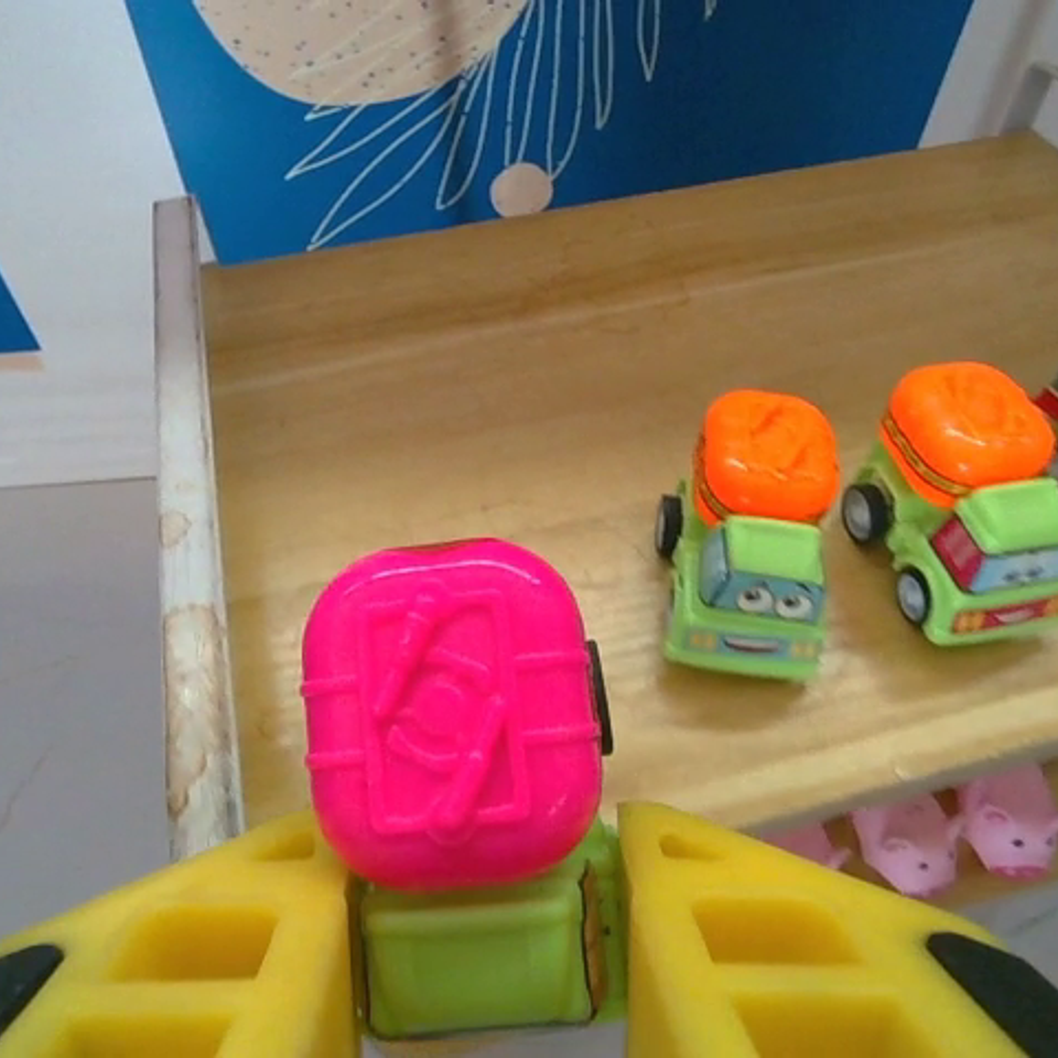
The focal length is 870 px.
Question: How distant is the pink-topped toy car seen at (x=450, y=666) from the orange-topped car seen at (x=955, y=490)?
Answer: approx 133 millimeters

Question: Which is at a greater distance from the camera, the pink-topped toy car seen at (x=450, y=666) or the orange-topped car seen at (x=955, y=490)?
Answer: The farther one is the orange-topped car.

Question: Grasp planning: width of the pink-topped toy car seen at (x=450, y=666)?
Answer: I'd say 25 millimeters.

